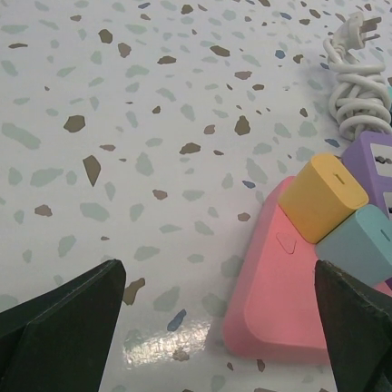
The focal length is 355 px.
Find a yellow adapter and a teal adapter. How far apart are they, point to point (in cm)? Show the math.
Yellow adapter: pixel (323, 197), depth ≈ 21.1 cm
Teal adapter: pixel (366, 245), depth ≈ 20.1 cm
Offset in the image plane ≈ 3.5 cm
Depth offset = 21.1 − 20.1 = 1.0 cm
Distance = √(offset in the image plane² + depth offset²) = √(3.5² + 1.0²) = 3.6 cm
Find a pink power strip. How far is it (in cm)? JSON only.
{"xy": [273, 296], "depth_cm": 20.1}
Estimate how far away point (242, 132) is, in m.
0.32
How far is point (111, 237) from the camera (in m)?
0.24
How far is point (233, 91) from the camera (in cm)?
34.2
